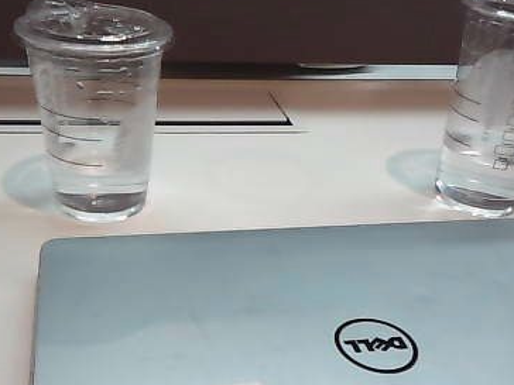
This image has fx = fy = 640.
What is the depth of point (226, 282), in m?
0.349
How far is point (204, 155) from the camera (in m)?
0.535
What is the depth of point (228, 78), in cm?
71.4
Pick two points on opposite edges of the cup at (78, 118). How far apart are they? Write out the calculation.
Real size: about 13.5 cm
Edge pixels: (64, 210), (97, 4)
Size in the image = sqrt((97 - 64)^2 + (210 - 4)^2) = 209 px
